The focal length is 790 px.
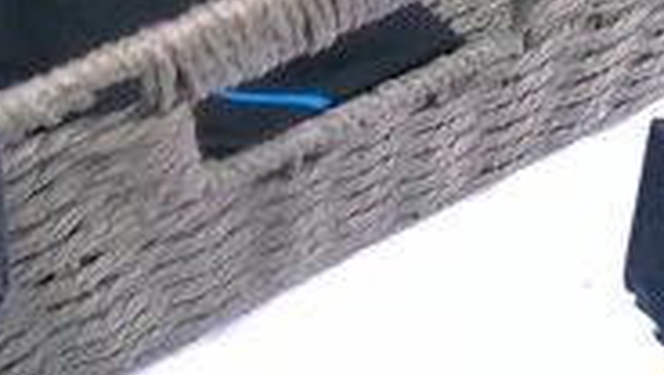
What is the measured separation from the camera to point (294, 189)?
7.19 inches

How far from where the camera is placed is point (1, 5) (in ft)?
0.797

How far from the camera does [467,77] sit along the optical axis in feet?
0.614

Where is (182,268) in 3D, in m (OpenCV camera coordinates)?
(-0.035, 0.019, 0.184)

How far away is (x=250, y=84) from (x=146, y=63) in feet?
0.353

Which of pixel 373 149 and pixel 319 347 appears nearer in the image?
pixel 373 149

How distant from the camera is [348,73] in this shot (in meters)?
0.234

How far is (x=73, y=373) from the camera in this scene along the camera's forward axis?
0.195 metres

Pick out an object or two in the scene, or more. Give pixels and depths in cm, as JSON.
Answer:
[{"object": "blue tag", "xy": [276, 102], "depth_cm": 22.8}]

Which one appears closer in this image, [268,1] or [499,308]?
[268,1]

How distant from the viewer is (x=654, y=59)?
0.237 m

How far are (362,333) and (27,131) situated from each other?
5.04 inches

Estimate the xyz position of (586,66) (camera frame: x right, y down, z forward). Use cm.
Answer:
(6.7, -3.3, 21.6)

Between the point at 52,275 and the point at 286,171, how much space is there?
0.181ft

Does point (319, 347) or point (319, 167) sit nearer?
point (319, 167)

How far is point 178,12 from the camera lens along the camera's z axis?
247mm

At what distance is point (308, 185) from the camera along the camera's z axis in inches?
7.25

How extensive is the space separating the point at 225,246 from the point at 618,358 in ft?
0.376
